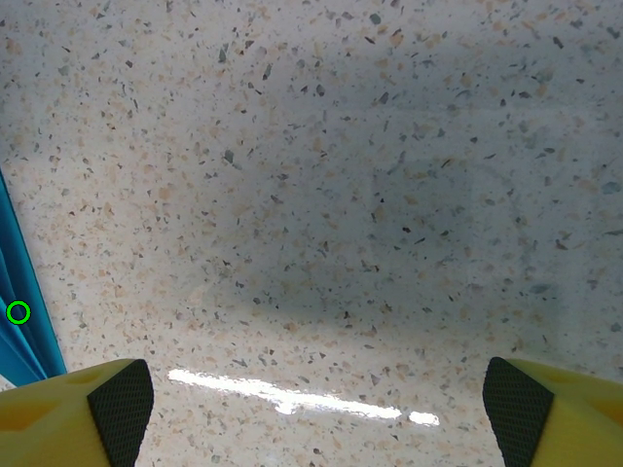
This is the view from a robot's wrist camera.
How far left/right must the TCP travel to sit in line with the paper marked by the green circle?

left by 11.7cm

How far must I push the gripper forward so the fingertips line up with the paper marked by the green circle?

5.0cm

